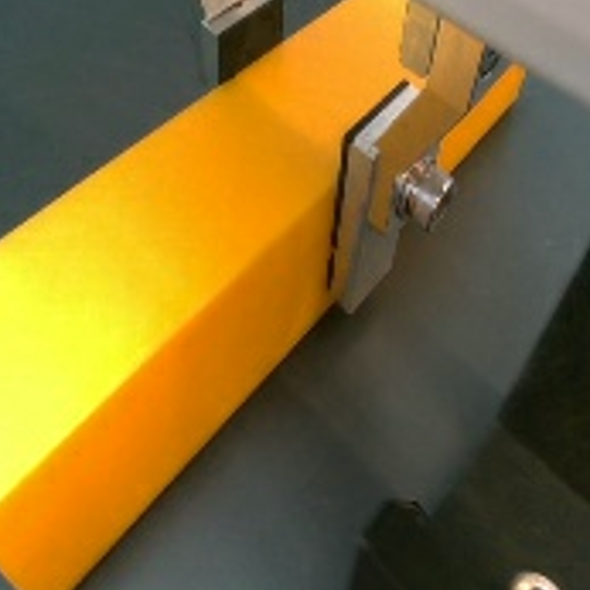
Need to know the nearer one: the spot at column 465, row 325 or the spot at column 370, row 196. the spot at column 370, row 196
depth from camera for the spot at column 277, row 561 about 11.2 centimeters
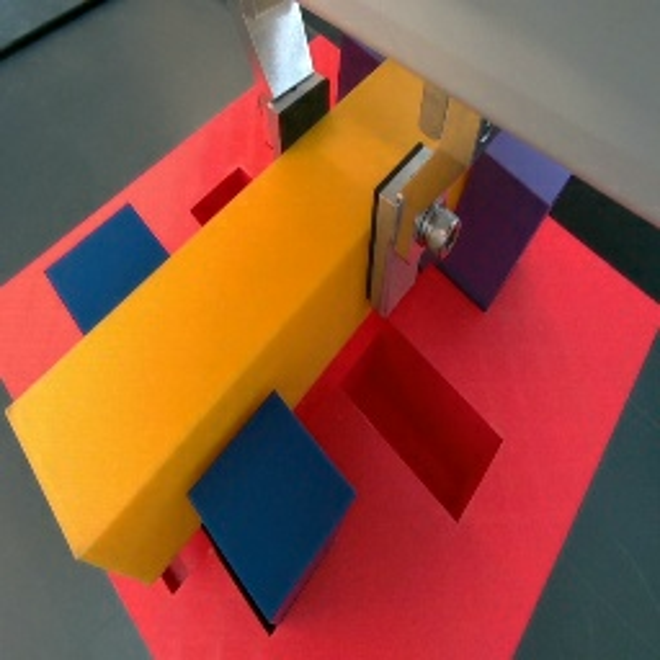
Need to know the nearer one: the spot at column 127, row 442 or the spot at column 184, row 568. the spot at column 127, row 442
depth from camera for the spot at column 439, row 318 about 18.5 centimeters
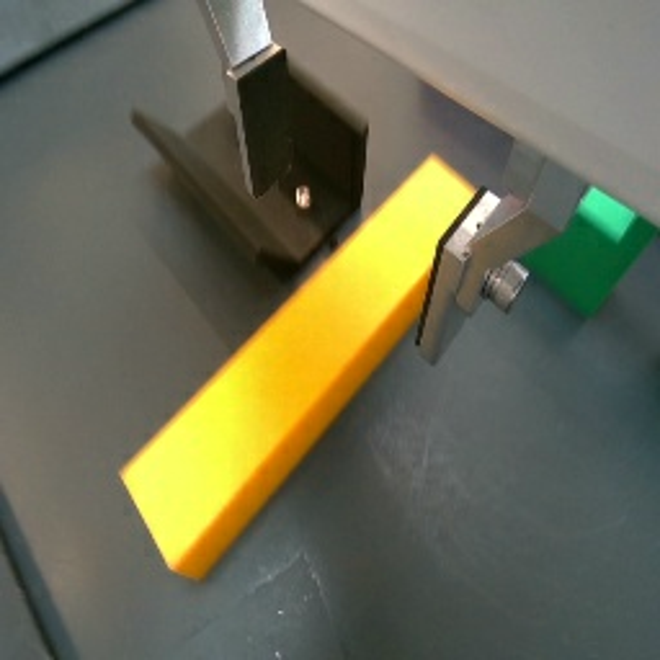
Need to know the nearer one: the spot at column 421, row 604 or the spot at column 171, row 215. the spot at column 421, row 604
depth from camera for the spot at column 408, row 271 about 19.9 centimeters
